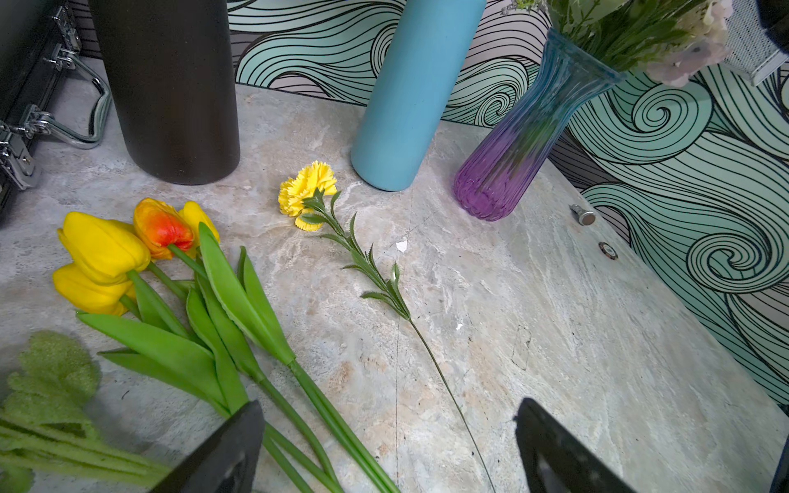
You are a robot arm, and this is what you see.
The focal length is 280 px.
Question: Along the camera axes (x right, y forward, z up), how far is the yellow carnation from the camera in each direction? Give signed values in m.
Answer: (-0.087, 0.294, 0.063)

